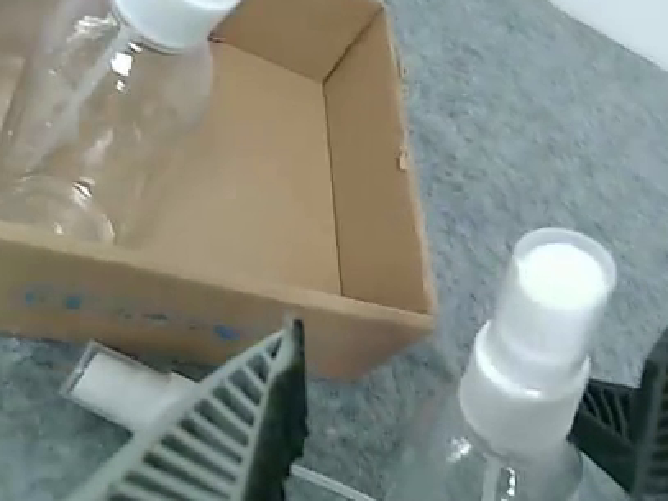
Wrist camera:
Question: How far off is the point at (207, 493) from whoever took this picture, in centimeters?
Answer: 9.4 cm

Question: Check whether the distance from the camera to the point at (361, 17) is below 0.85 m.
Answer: Yes

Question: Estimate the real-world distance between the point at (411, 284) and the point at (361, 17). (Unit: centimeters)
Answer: 15.0 cm

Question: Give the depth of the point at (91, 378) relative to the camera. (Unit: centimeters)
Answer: 23.6 cm

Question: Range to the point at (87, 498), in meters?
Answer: 0.092 m

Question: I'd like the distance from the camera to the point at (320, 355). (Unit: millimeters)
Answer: 279 mm

